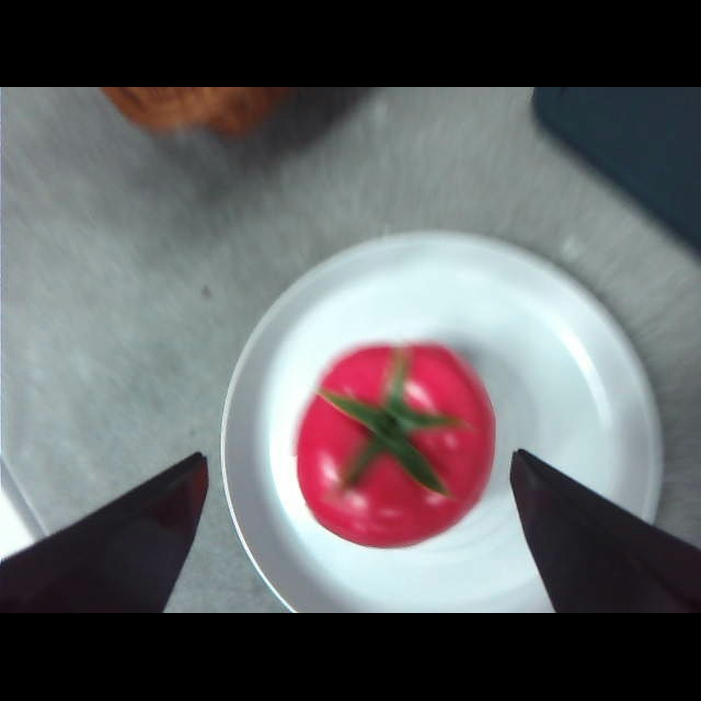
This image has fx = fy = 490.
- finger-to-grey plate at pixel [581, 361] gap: 134 millimetres
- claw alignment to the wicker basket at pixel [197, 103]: 73 millimetres to the left / 94 millimetres up
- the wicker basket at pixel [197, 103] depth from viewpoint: 222 millimetres
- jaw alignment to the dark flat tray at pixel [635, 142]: 126 millimetres to the right / 78 millimetres up
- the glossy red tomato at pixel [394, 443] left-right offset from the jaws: 12 millimetres to the right
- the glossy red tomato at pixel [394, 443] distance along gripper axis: 45 millimetres
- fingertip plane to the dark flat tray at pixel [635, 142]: 142 millimetres
